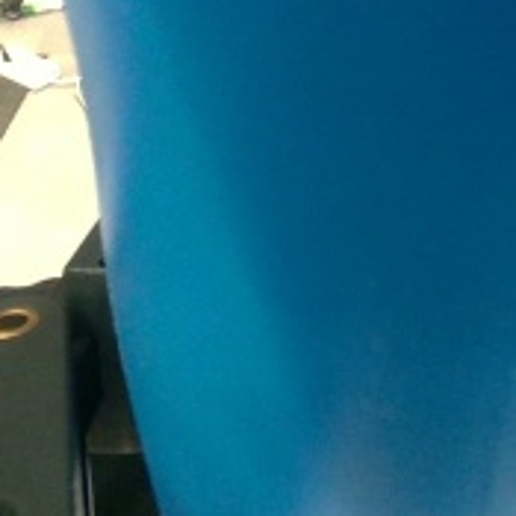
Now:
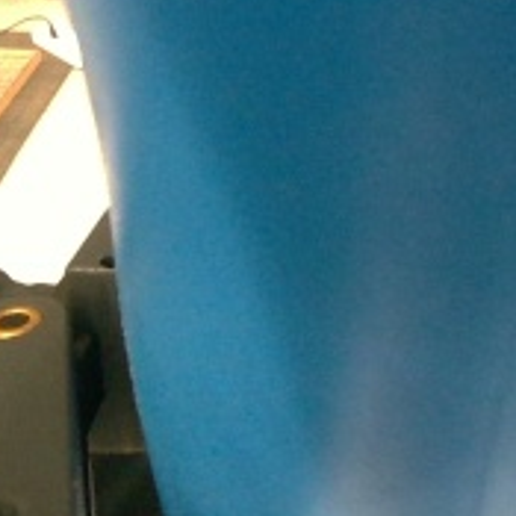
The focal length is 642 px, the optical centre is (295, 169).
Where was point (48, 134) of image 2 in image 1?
[8, 157]
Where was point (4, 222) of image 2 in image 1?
out of view
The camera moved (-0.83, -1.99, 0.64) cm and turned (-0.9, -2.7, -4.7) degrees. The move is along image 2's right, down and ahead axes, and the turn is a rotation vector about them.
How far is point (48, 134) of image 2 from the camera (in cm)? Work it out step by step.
Match in image 1: (8, 157)
Lens distortion: small
With the camera's turn undone = (8, 157) rotated by (0.9, 2.7, 4.7) degrees = (46, 125)
Shift in y = 125 - 134 = -9 px, too small to triangulate
Estimated depth: about 155.7 cm
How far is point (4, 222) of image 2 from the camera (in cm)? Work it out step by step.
Match in image 1: out of view, so can't triangulate
Estimated depth: about 133.5 cm
